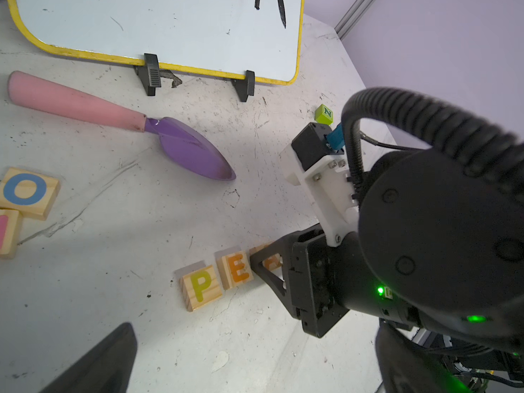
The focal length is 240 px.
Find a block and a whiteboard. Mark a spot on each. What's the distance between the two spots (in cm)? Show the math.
Block: at (27, 192), depth ~ 17.6 cm
Whiteboard: at (206, 32), depth ~ 29.7 cm
Difference in the image plane ~ 21.8 cm
Depth difference = 29.7 - 17.6 = 12.1 cm
Distance = sqrt(difference in the image plane**2 + depth difference**2) = sqrt(21.8**2 + 12.1**2) = 24.9 cm
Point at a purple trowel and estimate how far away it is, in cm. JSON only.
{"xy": [34, 93], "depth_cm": 19.7}
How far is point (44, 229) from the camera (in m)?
0.184
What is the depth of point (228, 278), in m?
0.234
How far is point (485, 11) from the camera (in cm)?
51.5
